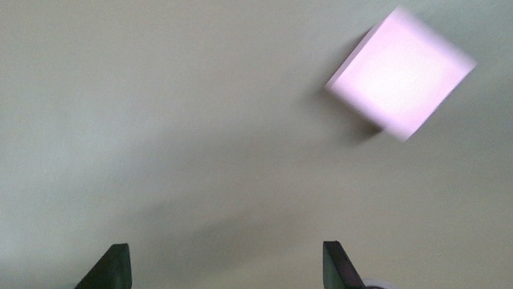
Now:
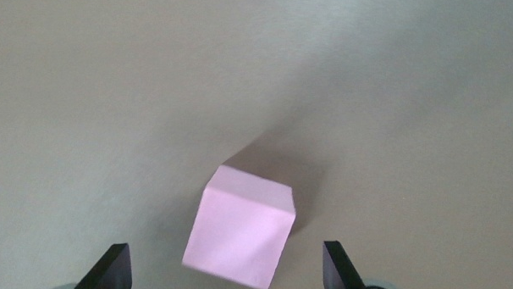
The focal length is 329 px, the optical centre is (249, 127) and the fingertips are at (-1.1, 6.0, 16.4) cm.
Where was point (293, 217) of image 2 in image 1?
[469, 68]
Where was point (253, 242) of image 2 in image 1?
[415, 85]
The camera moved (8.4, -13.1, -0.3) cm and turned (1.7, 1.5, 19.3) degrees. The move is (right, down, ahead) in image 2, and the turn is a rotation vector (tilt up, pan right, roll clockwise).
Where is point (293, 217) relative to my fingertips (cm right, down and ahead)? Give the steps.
In image 1: (469, 68)
Lens distortion: small
Corrected for the turn = (469, 68) rotated by (-1.7, -1.5, -19.3) degrees = (426, 13)
Disparity in y = 13 − 217 = -204 px
Pixels from centre = 13 − 127 = -114 px
Depth = (focal length × move down − pixels from centre × move ahead) ÷ disparity = (329 × (-13.1) − (-114) × (-0.3)) ÷ (-204) = (-4309.9 − 34.2) ÷ (-204) = -4344.1 ÷ (-204) = 21.3 cm
Right of the camera = (x − centre x) × depth ÷ focal length = (293 − 249) × 21.3 ÷ 329 = 2.8 cm
Down from the camera = (y − centre y) × depth ÷ focal length = (217 − 127) × 21.3 ÷ 329 = 5.8 cm
From the fingertips = (right, down, depth) − fingertips = (2.8, 5.8, 21.3) − (-1.1, 6.0, 16.4) = (3.9, -0.2, 4.9) cm
Between the fingers? no
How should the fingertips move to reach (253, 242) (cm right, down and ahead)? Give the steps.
In image 1: (415, 85)
Lens distortion: small
Corrected for the turn = (415, 85) rotated by (-1.7, -1.5, -19.3) degrees = (383, 45)
Disparity in y = 45 − 242 = -197 px
Pixels from centre = 45 − 127 = -82 px
Depth = (focal length × move down − pixels from centre × move ahead) ÷ disparity = (329 × (-13.1) − (-82) × (-0.3)) ÷ (-197) = (-4309.9 − 24.6) ÷ (-197) = -4334.5 ÷ (-197) = 22.0 cm
Right of the camera = (x − centre x) × depth ÷ focal length = (253 − 249) × 22.0 ÷ 329 = 0.3 cm
Down from the camera = (y − centre y) × depth ÷ focal length = (242 − 127) × 22.0 ÷ 329 = 7.7 cm
From the fingertips = (right, down, depth) − fingertips = (0.3, 7.7, 22.0) − (-1.1, 6.0, 16.4) = (1.4, 1.7, 5.6) cm
Between the fingers? no
